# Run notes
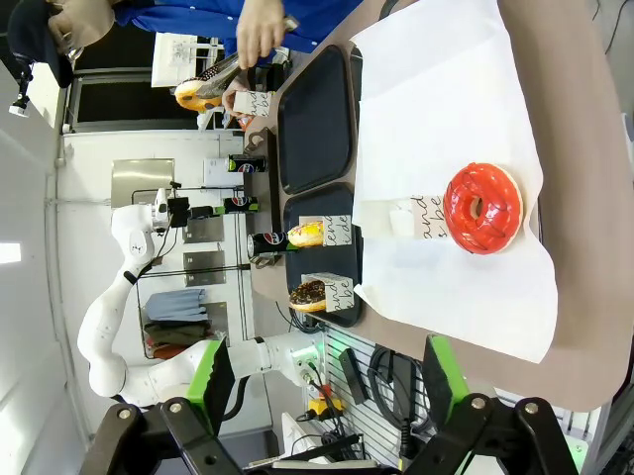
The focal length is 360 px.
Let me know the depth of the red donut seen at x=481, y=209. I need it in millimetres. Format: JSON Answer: {"estimate_mm": 322}
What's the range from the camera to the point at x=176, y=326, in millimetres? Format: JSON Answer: {"estimate_mm": 4447}
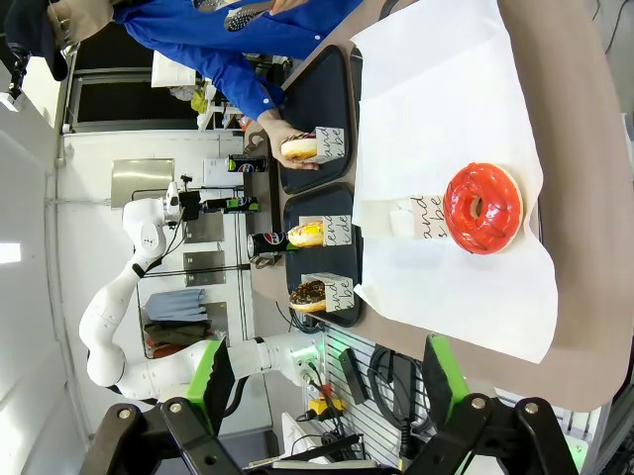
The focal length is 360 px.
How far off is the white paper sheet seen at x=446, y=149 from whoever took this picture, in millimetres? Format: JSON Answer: {"estimate_mm": 395}
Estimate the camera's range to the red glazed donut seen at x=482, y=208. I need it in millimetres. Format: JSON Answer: {"estimate_mm": 322}
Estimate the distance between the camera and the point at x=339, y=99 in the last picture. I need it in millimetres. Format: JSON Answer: {"estimate_mm": 626}
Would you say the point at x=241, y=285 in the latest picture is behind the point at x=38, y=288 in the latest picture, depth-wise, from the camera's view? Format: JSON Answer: {"estimate": true}
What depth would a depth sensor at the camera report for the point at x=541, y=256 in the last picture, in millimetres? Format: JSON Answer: {"estimate_mm": 280}
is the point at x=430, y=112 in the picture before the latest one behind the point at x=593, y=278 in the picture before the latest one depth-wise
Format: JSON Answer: {"estimate": true}
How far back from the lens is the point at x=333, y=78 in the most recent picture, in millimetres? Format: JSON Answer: {"estimate_mm": 633}
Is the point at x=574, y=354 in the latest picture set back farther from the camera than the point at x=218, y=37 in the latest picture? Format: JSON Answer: {"estimate": false}
